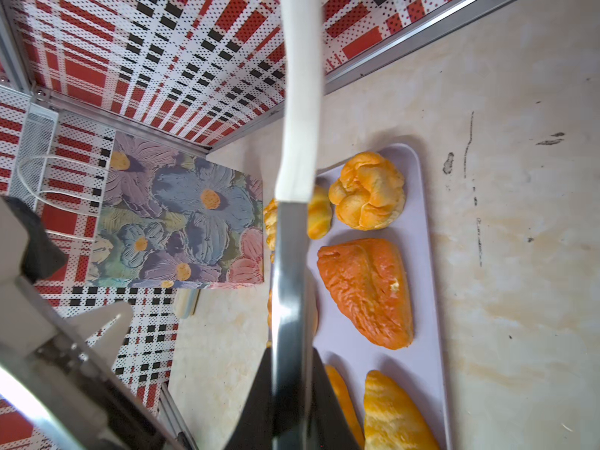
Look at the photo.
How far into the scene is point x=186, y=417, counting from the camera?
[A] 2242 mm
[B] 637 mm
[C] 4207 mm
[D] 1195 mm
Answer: B
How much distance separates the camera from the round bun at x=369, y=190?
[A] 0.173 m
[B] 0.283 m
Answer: B
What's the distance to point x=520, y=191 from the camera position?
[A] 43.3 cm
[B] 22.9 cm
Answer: B
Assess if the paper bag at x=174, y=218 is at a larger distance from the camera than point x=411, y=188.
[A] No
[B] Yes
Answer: B
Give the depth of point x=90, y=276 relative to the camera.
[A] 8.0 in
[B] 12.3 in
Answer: B
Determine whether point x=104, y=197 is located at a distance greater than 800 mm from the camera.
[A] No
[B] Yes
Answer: A
